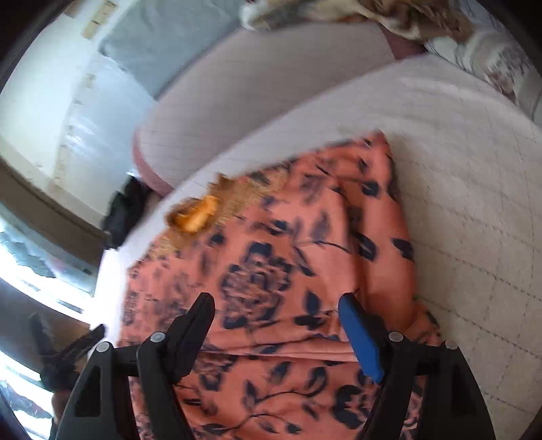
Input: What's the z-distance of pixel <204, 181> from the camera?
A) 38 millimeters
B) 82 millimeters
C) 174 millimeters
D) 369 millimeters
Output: D) 369 millimeters
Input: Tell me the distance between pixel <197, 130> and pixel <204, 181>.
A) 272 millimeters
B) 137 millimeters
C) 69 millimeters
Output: B) 137 millimeters
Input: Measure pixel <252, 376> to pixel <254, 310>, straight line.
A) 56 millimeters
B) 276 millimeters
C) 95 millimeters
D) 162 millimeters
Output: A) 56 millimeters
